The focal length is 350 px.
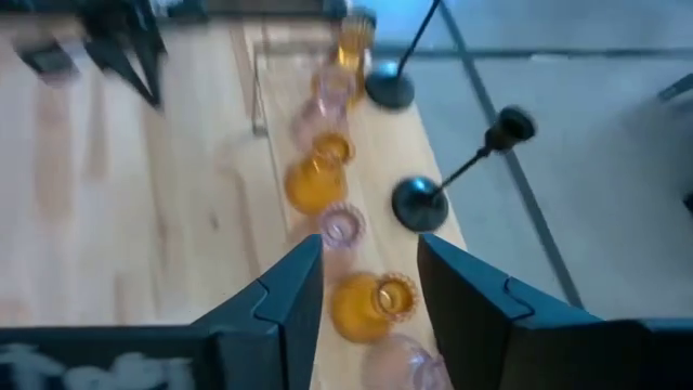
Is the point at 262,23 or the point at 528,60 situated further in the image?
the point at 528,60

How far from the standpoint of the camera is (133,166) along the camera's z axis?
0.495m

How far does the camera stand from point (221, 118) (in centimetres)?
55.5

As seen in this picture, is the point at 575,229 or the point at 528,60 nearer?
the point at 575,229

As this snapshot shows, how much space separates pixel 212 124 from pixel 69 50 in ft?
0.657

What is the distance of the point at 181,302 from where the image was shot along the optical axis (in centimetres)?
44.5

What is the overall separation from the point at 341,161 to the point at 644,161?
8.076ft

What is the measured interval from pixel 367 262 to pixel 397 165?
12.6cm

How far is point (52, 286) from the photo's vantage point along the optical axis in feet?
1.369

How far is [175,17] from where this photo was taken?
59.2 cm

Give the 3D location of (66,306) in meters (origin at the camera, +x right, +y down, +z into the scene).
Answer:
(-0.329, 0.132, 0.413)

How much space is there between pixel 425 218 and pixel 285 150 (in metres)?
0.187

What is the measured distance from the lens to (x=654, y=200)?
193.3 cm

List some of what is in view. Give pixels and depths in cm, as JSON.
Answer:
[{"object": "amber holder", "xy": [374, 307], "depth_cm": 30.1}]

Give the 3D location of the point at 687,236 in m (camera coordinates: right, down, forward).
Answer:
(1.845, 0.225, 1.880)

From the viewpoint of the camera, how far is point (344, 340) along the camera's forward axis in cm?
33.6

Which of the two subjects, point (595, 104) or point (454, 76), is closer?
point (454, 76)

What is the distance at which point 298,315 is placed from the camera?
0.069 meters
